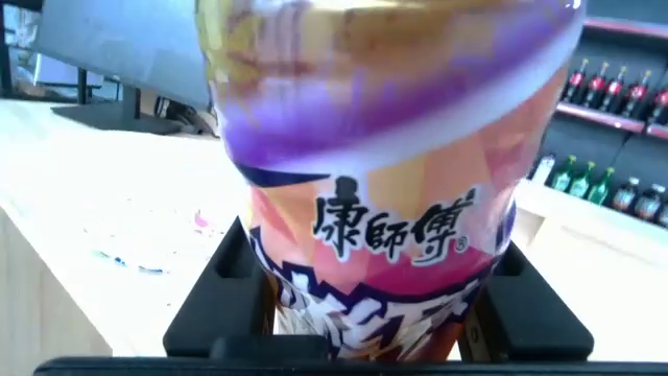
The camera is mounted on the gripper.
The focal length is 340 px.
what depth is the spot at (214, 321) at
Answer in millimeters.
69 mm, roughly.
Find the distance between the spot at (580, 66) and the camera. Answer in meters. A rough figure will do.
It's about 1.69 m away.
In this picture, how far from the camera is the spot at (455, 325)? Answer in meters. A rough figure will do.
Estimated at 0.08 m.
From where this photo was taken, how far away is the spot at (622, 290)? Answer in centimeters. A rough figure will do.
48 cm, roughly.
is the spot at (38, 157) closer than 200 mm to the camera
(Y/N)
N
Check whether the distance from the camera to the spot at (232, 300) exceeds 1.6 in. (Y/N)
Y
